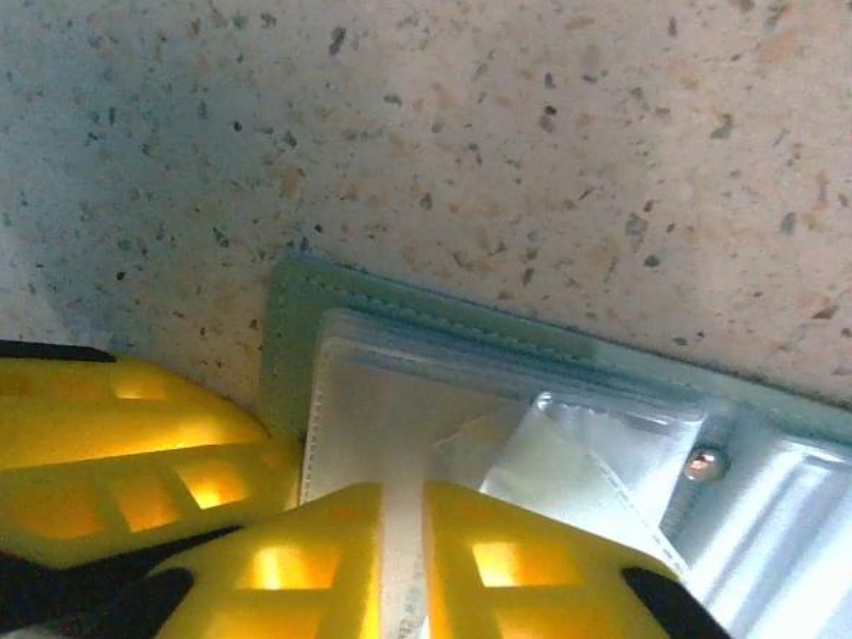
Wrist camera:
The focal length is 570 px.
- Left or right: which way must the jaws travel to line up with the holder seen at (x=291, y=330)?
A) left
B) right
- A)
- Estimate how much forward motion is left before the fingertips draw level with the holder seen at (x=291, y=330).
A) 27 millimeters
B) 13 millimeters
- A)
- how far is the thin pale card seen at (x=402, y=524) off the gripper line vertically in the hand cam
Measure in mm.
- 9 millimeters down
